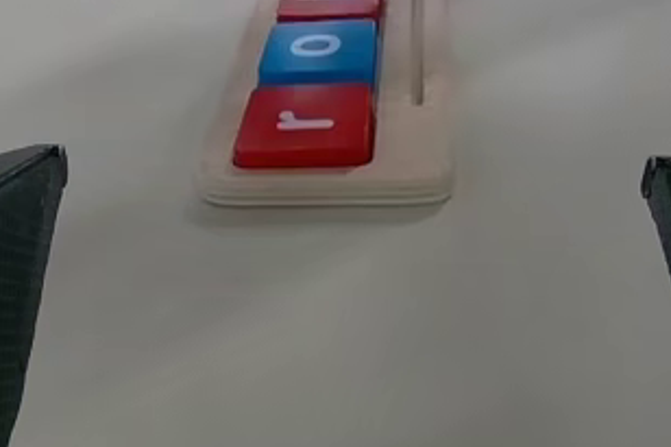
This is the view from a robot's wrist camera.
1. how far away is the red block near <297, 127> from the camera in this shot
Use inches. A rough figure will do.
approx. 8 inches
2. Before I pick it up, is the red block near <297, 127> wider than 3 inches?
no
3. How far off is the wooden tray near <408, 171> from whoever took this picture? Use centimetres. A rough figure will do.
approx. 19 centimetres
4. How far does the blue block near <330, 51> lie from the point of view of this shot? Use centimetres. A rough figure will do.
approx. 23 centimetres
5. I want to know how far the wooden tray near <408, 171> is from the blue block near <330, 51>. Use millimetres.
approx. 54 millimetres
